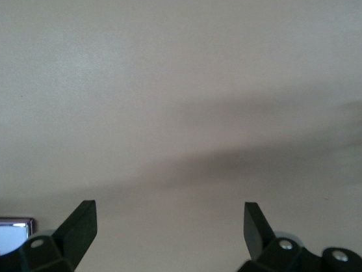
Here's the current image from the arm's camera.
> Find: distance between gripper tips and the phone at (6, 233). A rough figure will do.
272 mm
